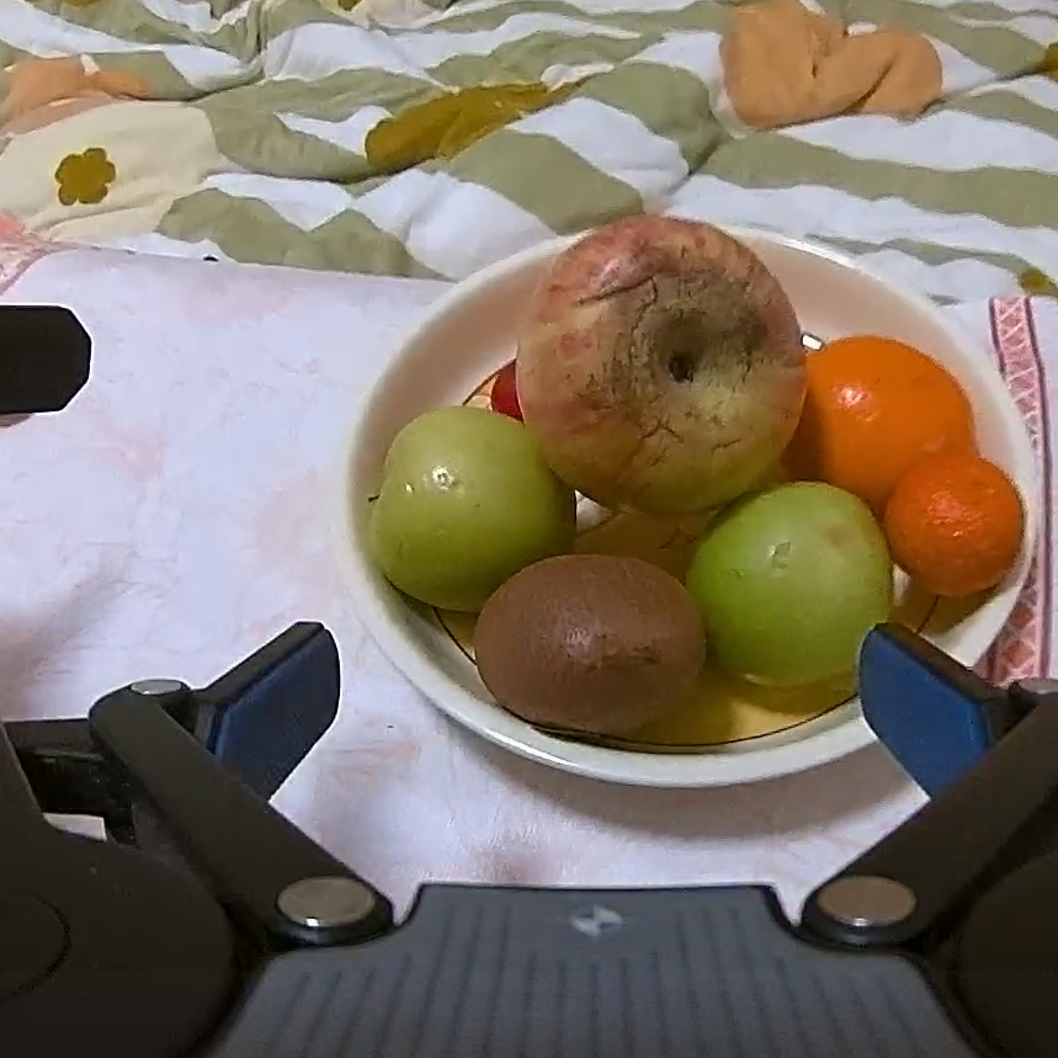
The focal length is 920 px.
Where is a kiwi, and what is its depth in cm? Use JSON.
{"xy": [590, 643], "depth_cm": 19.0}
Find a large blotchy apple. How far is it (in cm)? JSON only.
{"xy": [662, 363], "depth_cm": 20.4}
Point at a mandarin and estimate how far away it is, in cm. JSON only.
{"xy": [953, 520], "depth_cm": 20.9}
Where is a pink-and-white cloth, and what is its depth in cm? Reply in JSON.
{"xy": [89, 524], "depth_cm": 29.1}
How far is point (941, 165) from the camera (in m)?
0.718
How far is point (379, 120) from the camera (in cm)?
79.2
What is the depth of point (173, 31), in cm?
95.0
